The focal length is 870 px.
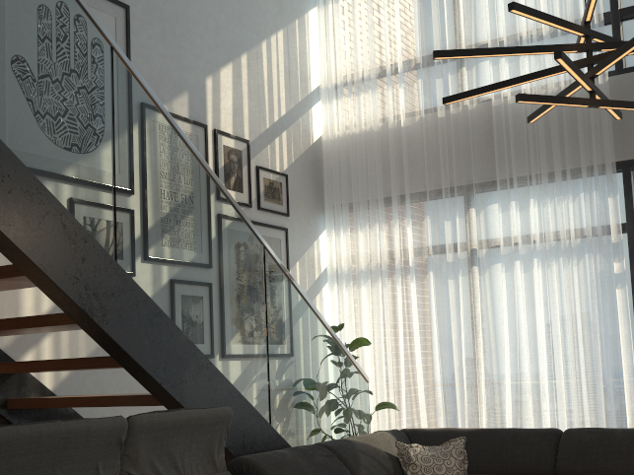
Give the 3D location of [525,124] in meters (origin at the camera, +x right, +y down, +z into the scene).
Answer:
(1.51, -0.82, 6.41)

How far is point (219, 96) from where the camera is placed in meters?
6.21

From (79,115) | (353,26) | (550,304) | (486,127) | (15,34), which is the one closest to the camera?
(15,34)

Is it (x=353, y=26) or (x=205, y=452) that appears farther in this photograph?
(x=353, y=26)

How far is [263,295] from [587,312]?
2.77 meters

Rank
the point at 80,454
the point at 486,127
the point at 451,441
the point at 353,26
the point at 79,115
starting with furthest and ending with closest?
the point at 353,26 → the point at 486,127 → the point at 451,441 → the point at 79,115 → the point at 80,454

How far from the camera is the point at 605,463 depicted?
4230 mm

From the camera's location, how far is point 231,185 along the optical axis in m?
6.18

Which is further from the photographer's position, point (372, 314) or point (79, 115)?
point (372, 314)

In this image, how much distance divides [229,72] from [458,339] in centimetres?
256

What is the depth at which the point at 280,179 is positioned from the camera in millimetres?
6750

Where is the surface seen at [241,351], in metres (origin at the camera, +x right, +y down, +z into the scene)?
(-0.36, 0.54, 4.13)

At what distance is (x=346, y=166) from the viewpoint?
280 inches

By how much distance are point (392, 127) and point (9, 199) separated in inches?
168

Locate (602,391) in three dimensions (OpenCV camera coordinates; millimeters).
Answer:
(1933, 1043, 5876)

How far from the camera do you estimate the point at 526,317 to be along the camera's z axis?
243 inches

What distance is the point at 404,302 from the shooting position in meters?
6.69

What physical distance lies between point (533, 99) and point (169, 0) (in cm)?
353

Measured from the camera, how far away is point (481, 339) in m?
6.34

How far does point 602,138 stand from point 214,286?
3422mm

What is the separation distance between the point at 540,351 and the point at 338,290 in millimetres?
1704

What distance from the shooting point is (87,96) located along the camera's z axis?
3466mm

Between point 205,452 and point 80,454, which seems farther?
point 205,452
